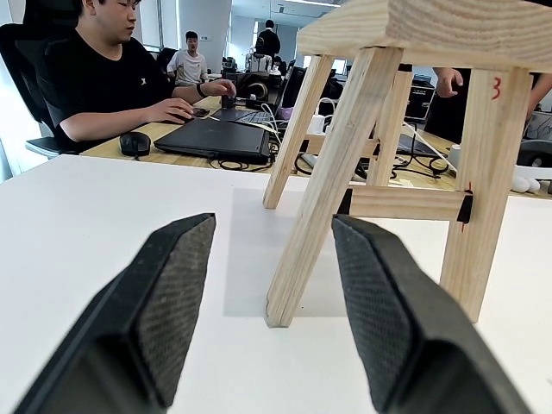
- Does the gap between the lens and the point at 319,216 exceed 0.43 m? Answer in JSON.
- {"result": false}
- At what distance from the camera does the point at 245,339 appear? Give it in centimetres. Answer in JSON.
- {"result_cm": 20.1}
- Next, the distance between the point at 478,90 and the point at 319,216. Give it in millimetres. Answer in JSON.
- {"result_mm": 157}
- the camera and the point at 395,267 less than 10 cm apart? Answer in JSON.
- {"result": true}
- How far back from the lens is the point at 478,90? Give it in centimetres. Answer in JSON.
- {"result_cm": 19.8}
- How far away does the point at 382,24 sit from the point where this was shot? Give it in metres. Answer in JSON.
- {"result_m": 0.123}
